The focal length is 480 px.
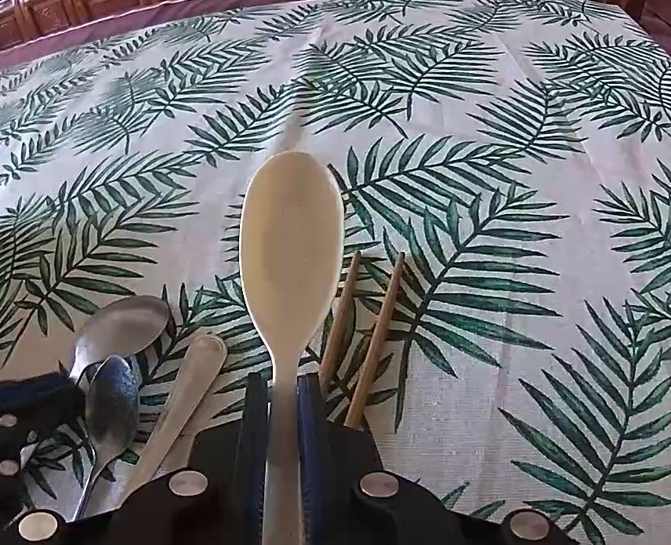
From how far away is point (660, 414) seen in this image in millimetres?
158

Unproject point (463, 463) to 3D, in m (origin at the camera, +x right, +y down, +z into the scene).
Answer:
(0.048, 0.068, 0.161)

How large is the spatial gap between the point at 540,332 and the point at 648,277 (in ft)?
0.234

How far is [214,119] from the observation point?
0.344 metres

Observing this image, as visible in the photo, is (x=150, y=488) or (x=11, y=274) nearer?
(x=150, y=488)

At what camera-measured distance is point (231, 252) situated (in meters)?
0.246

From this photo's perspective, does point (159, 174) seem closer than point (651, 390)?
No

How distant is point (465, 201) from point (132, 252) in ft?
0.612

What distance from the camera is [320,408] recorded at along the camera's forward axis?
10.5cm

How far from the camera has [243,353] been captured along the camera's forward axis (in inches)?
8.03

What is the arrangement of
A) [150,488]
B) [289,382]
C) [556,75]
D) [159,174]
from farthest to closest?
[556,75] > [159,174] > [289,382] > [150,488]

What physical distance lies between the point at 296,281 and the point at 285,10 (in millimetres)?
469

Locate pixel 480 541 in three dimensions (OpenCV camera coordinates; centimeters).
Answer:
(2.6, 4.5, 7.0)

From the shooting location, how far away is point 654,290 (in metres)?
0.196

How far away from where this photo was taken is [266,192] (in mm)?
145

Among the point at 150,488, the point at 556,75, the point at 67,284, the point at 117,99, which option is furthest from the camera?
the point at 117,99

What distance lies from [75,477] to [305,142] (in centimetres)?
23.6

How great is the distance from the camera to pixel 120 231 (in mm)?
267

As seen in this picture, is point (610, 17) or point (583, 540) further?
point (610, 17)

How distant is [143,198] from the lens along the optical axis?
0.955ft

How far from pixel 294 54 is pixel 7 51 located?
1.355m

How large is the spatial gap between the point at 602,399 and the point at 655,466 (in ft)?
0.120

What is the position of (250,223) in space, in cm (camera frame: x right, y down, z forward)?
(-2.5, -1.5, 14.2)
